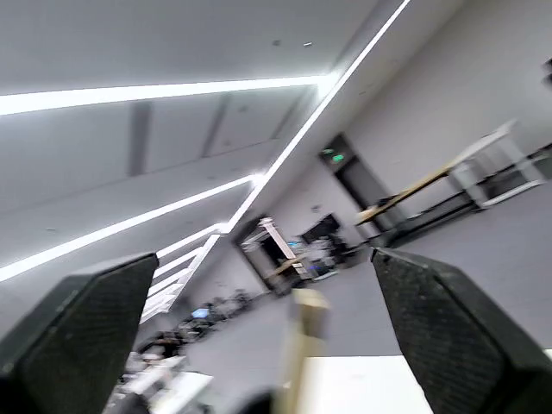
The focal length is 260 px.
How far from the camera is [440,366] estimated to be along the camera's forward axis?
0.06 m

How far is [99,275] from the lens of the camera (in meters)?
0.07

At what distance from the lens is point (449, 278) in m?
0.06

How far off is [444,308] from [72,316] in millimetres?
82

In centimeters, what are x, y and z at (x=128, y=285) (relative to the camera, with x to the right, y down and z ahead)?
(-4.1, 1.7, 7.4)

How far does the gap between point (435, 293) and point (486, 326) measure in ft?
0.04

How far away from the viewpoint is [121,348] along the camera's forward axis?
7.1 centimetres

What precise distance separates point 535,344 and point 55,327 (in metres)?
0.09

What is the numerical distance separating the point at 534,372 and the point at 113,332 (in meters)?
0.09

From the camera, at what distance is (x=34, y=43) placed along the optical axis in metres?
1.35

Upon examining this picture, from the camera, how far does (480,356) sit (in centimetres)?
5.2

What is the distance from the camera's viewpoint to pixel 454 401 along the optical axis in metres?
0.06

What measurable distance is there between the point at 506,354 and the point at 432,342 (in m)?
0.02

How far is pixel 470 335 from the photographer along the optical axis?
0.05m

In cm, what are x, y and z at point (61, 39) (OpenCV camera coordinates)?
(-116.7, -103.8, 141.7)

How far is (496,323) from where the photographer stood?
0.171 ft

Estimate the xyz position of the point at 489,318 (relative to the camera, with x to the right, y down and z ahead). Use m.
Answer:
(0.044, 0.019, 0.053)
